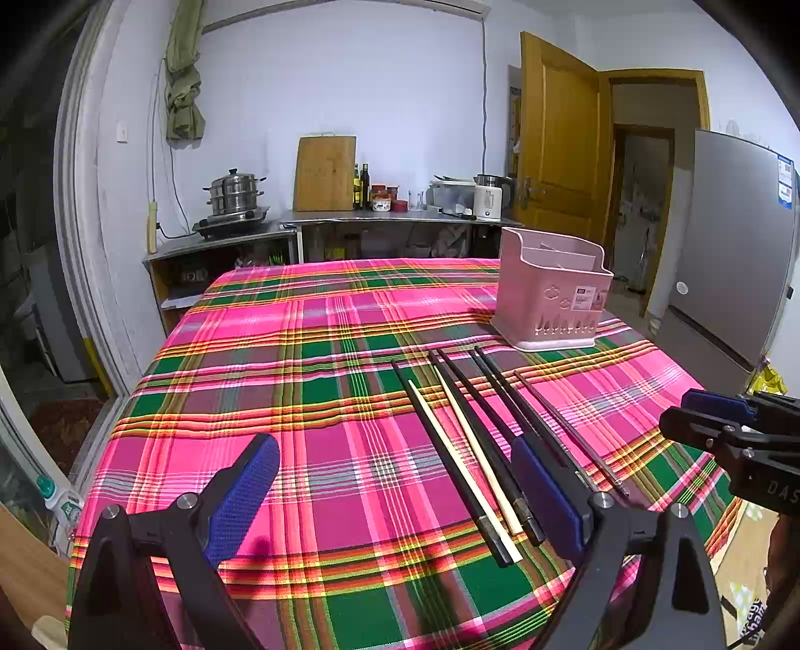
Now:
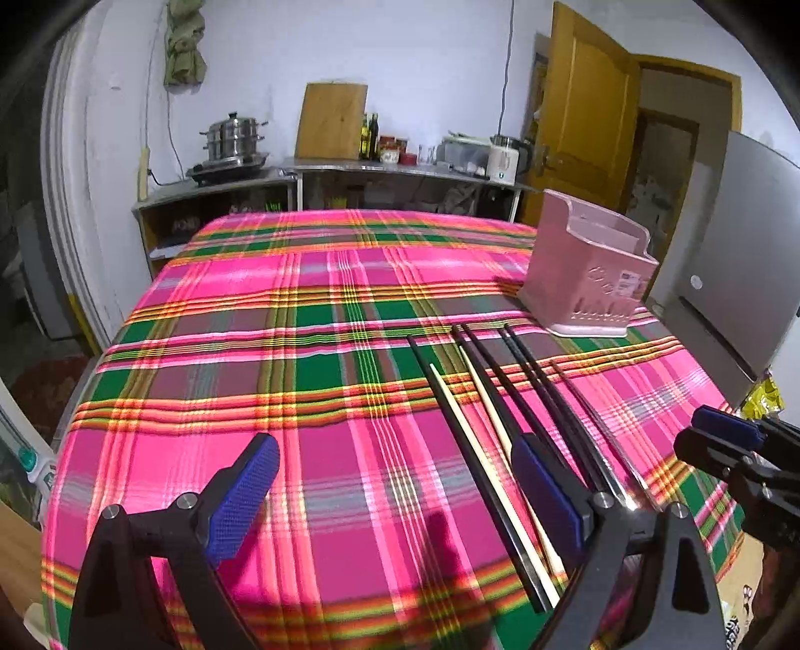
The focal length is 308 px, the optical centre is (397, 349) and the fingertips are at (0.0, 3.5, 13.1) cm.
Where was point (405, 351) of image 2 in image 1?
[388, 372]
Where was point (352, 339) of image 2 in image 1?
[347, 365]
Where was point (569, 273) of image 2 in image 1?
[528, 296]
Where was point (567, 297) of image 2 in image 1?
[528, 317]
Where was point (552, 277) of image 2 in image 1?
[516, 302]
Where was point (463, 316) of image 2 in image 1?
[440, 342]
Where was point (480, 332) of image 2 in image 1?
[453, 354]
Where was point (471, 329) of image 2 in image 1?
[445, 352]
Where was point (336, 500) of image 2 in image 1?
[332, 477]
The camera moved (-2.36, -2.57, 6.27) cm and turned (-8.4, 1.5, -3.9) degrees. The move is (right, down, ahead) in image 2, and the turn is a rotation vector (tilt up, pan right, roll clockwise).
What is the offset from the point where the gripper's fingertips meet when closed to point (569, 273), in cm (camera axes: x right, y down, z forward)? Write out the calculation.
Match in image 1: (528, 296)
Lens distortion: too large to triangulate
Estimated depth ≈ 27.3 cm
Right of the camera ≈ 17.6 cm
Down from the camera ≈ -7.8 cm
From the fingertips = (right, down, depth) − fingertips = (17.6, -7.8, 27.3) − (0.0, 3.5, 13.1) = (17.6, -11.3, 14.2) cm
Between the fingers? no
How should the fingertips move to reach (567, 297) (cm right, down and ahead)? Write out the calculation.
Match in image 1: (528, 317)
Lens distortion: too large to triangulate
Estimated depth ≈ 28.5 cm
Right of the camera ≈ 18.0 cm
Down from the camera ≈ -5.5 cm
From the fingertips = (right, down, depth) − fingertips = (18.0, -5.5, 28.5) − (0.0, 3.5, 13.1) = (18.0, -9.0, 15.4) cm
Between the fingers? no
